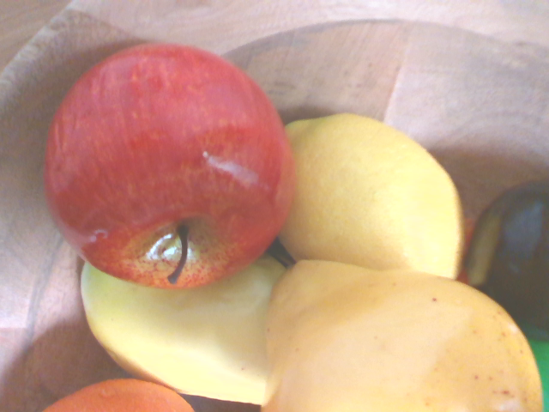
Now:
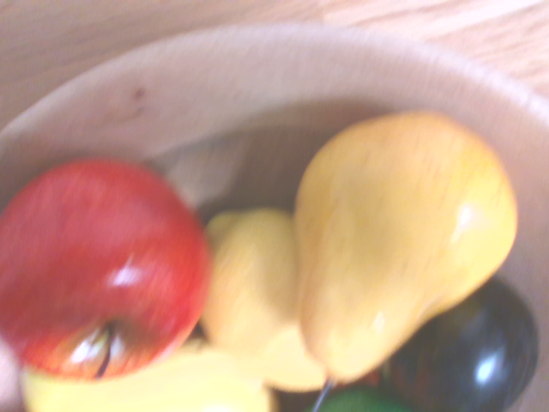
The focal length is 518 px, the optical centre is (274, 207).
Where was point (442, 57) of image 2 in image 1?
out of view
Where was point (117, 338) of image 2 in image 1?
[192, 242]
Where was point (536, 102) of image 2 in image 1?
out of view
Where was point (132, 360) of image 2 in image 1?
[209, 268]
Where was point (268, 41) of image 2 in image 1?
out of view
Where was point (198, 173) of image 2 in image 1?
[271, 77]
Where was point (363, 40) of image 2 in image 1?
out of view
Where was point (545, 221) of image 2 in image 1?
out of view
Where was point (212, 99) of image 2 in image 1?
out of view
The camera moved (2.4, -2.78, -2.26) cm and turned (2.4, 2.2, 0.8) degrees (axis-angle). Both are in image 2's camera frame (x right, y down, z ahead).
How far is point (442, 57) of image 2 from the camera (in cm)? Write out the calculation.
Same point in image 1: out of view, so can't triangulate
Depth by eye ≈ 18.4 cm
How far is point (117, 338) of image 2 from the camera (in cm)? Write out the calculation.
Same point in image 1: (192, 242)
Lens distortion: small
Without the rotation = (192, 242) rotated by (-2.4, -2.2, -0.8) degrees = (172, 265)
Disparity in y = 265 − 338 = -73 px
Pixels from centre = 265 − 207 = 58 px
Depth = (focal length × move down − pixels from centre × move ahead) / disparity = (518 × (-2.78) − 58 × (-2.26)) / (-73) = (-1440.04 − (-131.08)) / (-73) = -1308.96 / (-73) = 17.9 cm
